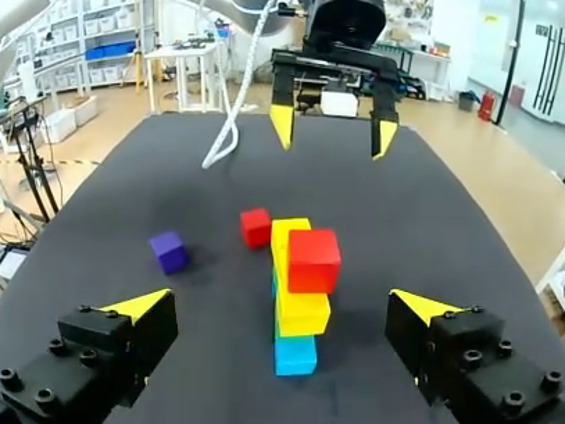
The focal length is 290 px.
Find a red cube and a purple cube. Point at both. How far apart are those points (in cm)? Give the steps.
Red cube: pixel (315, 260), depth ≈ 16.8 cm
Purple cube: pixel (170, 250), depth ≈ 27.8 cm
Offset across the image ≈ 14.0 cm
Depth offset = 27.8 - 16.8 = 11.0 cm
Total distance = sqrt(offset across the image^2 + depth offset^2) = sqrt(14.0^2 + 11.0^2) = 17.8 cm
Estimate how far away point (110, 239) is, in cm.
31.6
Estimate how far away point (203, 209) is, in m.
0.383
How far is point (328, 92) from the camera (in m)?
2.549
